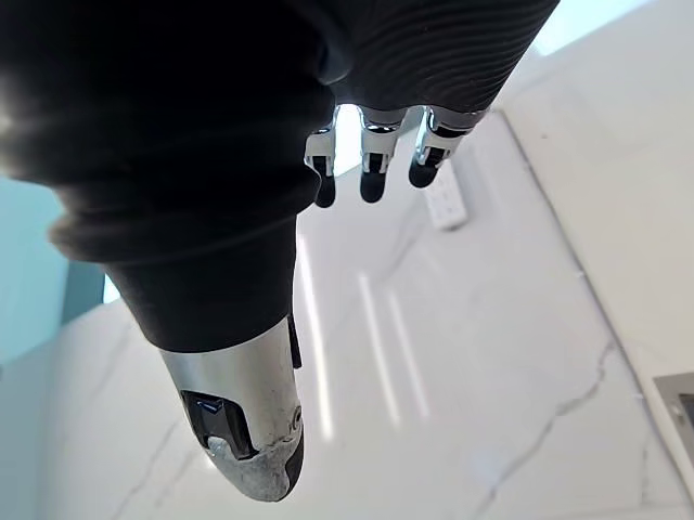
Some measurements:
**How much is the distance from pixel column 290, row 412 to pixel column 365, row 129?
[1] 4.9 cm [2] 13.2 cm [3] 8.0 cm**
2

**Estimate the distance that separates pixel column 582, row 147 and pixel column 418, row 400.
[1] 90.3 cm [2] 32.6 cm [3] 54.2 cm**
3

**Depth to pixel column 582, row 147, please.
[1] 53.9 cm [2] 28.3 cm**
1

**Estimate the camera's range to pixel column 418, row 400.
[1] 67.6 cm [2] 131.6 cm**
1

